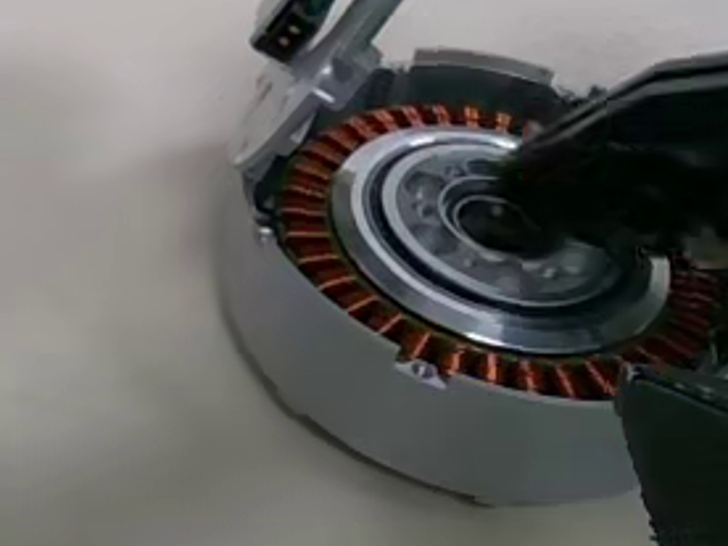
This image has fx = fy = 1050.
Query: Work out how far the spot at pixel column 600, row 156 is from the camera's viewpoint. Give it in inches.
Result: About 6.5 inches.
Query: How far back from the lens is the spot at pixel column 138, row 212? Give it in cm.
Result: The spot at pixel column 138, row 212 sits about 20.4 centimeters away.
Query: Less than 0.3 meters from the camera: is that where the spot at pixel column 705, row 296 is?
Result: Yes
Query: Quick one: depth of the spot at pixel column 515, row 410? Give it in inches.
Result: The spot at pixel column 515, row 410 sits about 6.2 inches away.
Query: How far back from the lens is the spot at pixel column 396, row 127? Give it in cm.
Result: 20.6 centimeters from the camera.
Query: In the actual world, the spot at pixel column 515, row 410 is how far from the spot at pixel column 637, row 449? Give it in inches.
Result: Around 2.1 inches, point to point.
